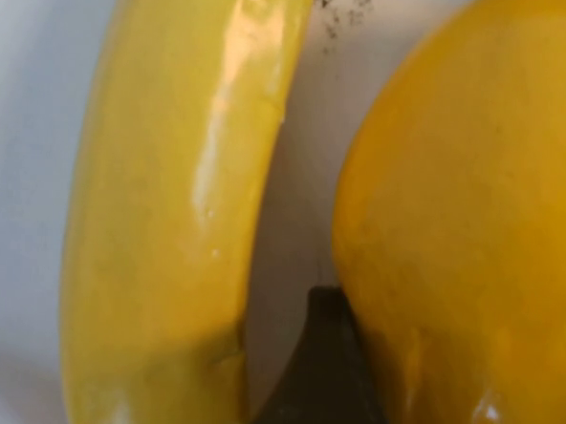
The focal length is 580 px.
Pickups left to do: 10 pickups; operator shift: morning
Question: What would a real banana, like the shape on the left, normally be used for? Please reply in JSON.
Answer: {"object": "banana", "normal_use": "eating"}

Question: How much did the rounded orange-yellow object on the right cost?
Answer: I can't tell its price from a photo.

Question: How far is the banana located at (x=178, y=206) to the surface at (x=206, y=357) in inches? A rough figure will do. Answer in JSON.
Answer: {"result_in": 1}

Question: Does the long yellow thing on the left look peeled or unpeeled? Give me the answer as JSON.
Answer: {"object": "long yellow thing on the left", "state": "unpeeled"}

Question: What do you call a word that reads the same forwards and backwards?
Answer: A palindrome

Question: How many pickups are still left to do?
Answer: There are 10 pickups left to do.

